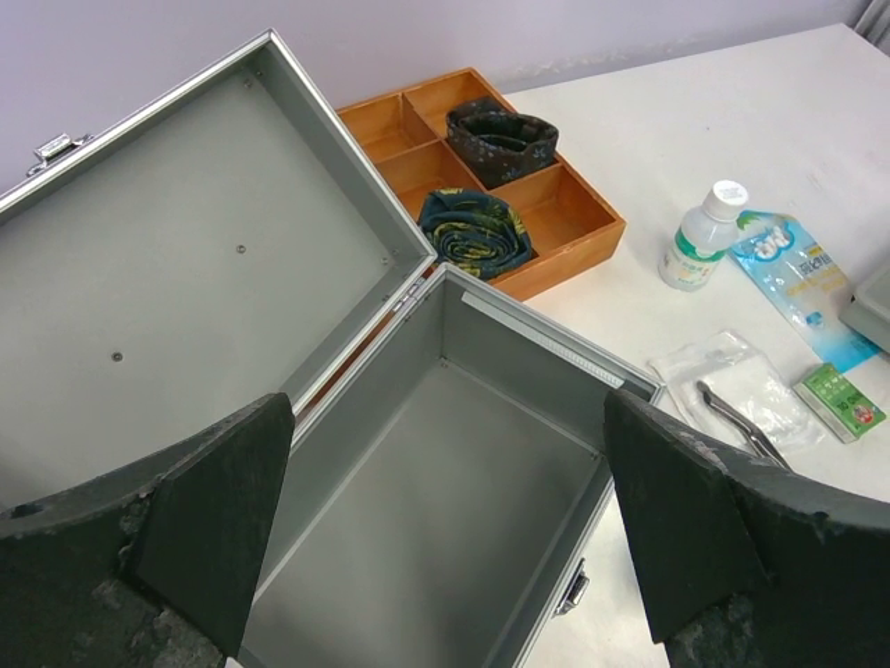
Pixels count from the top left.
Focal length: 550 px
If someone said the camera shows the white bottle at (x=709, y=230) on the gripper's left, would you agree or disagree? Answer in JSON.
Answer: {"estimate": "disagree"}
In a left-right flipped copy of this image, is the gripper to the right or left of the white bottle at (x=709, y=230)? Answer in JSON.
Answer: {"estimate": "right"}
